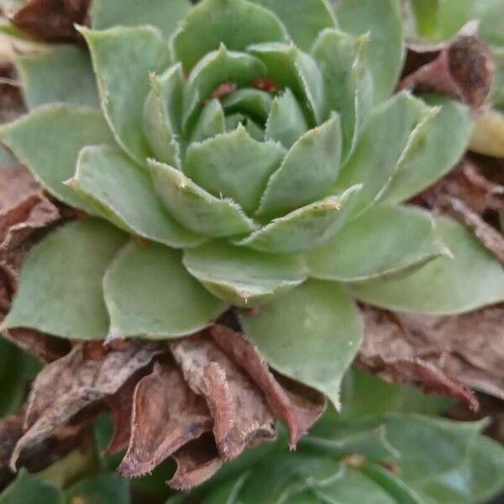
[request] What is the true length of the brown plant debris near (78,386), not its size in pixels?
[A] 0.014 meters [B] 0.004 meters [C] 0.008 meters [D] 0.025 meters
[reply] D
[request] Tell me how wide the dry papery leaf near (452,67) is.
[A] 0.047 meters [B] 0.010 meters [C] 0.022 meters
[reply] B
